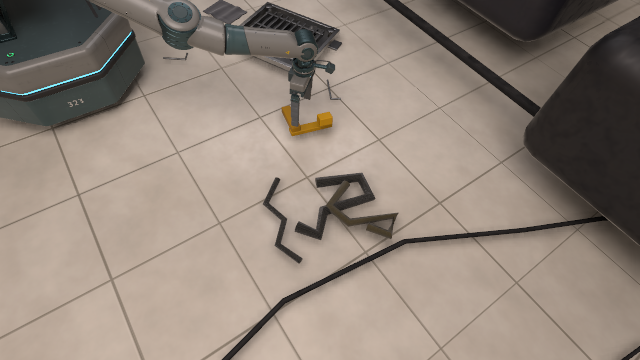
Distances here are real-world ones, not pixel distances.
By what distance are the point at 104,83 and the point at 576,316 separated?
1.634 m

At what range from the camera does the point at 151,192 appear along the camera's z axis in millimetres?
1147

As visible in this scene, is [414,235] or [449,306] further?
[414,235]

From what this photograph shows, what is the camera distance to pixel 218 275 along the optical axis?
1.016 metres

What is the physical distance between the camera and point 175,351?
903 millimetres

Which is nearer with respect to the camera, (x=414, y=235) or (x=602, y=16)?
(x=414, y=235)

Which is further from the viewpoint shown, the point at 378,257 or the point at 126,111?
the point at 126,111

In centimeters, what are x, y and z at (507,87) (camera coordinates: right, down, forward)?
(67.4, -33.3, 130.0)

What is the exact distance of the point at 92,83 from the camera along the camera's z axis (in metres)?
1.199

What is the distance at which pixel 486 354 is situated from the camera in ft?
3.120

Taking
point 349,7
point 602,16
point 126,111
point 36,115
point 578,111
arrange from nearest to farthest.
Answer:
point 578,111 → point 36,115 → point 126,111 → point 349,7 → point 602,16

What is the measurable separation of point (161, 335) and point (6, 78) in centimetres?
86.6

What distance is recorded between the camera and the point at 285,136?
4.313 feet

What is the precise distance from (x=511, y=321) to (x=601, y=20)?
1809mm

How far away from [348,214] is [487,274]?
44.9 centimetres

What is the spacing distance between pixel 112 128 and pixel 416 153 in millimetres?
1088

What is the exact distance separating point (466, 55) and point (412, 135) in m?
0.378

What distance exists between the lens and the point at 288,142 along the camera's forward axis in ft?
4.265

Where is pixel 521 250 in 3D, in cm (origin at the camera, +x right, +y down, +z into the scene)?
(62.8, 22.0, 112.7)

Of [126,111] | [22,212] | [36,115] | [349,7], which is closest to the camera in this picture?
[22,212]

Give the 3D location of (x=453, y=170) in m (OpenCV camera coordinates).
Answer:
(0.474, -0.034, 1.283)

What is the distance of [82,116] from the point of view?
1.298 m

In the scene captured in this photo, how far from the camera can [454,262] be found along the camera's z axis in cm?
108.9
